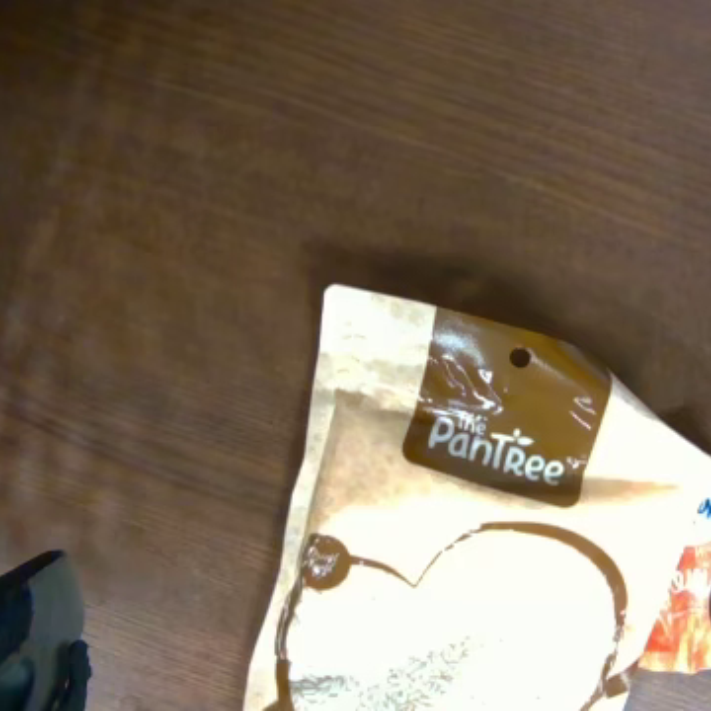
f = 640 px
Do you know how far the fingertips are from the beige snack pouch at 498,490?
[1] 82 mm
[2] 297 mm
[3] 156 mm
3
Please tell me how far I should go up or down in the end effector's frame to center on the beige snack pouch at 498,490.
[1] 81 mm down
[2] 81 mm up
1
